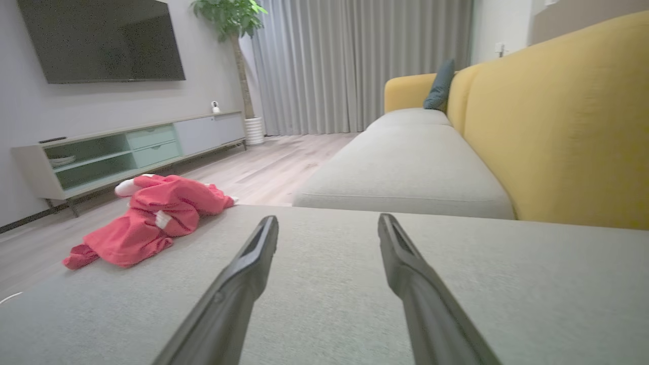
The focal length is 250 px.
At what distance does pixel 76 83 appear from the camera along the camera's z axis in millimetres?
1841

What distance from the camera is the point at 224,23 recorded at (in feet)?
9.449

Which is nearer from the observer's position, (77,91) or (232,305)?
(232,305)

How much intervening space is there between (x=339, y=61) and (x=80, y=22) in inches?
109.98

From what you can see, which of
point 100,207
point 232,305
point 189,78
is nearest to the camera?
point 232,305

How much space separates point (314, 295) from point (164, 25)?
3236 mm

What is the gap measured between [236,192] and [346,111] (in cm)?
257.1

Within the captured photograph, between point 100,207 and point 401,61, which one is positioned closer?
point 100,207

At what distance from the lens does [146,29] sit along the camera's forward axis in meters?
2.239

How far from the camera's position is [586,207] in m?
0.436

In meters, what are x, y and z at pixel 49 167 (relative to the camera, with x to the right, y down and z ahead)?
(-1.724, -0.220, 1.487)

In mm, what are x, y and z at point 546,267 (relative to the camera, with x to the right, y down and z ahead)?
(246, 73, 270)

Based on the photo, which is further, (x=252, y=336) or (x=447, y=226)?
(x=447, y=226)

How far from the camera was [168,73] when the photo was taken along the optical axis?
248.9 centimetres

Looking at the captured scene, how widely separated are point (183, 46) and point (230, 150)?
4.140 ft

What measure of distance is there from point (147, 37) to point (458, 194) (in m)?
2.992

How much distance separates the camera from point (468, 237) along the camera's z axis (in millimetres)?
341

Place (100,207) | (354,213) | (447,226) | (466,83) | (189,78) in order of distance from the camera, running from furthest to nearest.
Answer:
(189,78) → (100,207) → (466,83) → (354,213) → (447,226)

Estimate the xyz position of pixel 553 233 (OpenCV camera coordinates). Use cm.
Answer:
(32.1, 4.3, 34.1)

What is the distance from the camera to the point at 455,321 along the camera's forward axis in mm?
61

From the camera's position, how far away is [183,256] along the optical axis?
37.5 centimetres

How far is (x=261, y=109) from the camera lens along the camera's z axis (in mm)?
4190

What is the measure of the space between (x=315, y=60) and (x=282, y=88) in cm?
68.0
